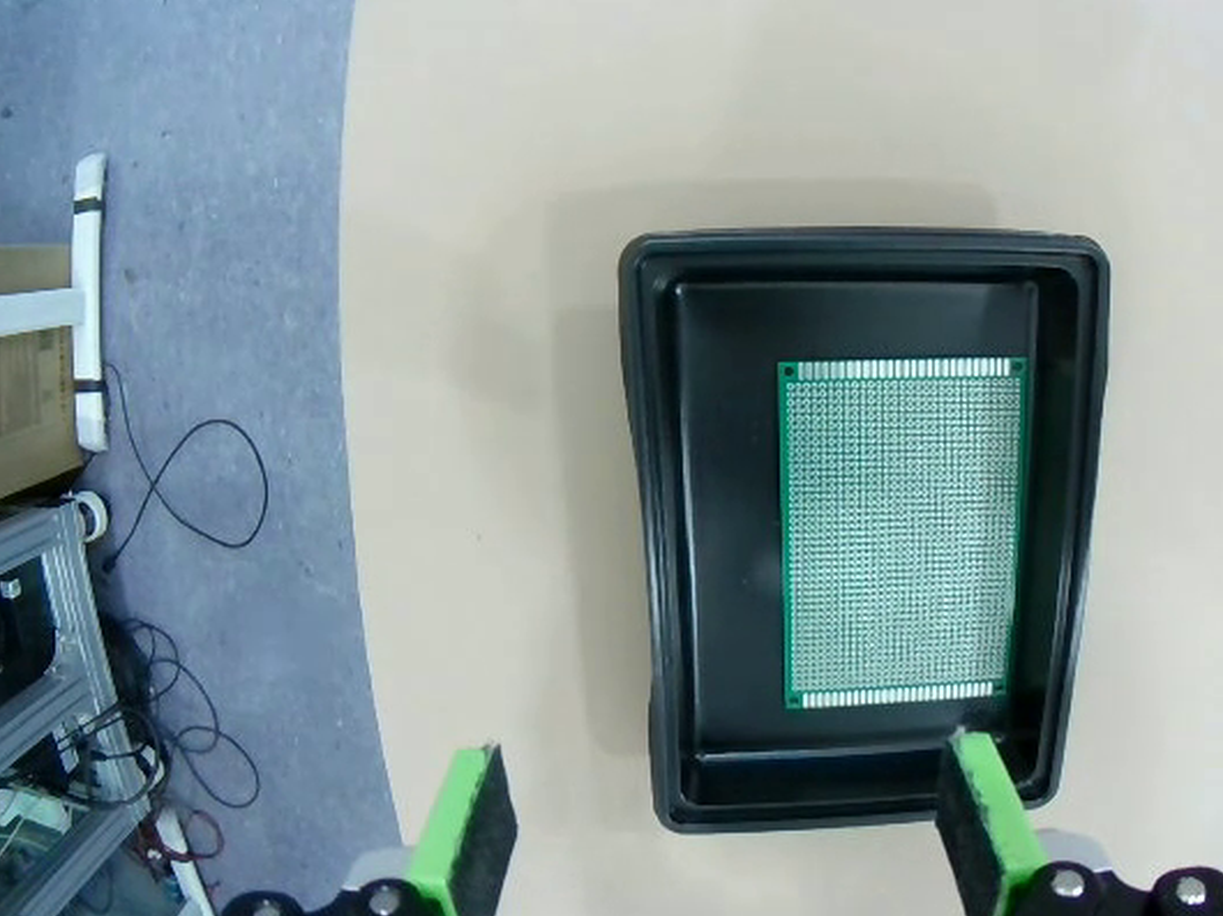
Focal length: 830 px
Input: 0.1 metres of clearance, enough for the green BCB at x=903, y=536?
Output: yes
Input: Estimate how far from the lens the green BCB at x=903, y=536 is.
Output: 10.4 inches
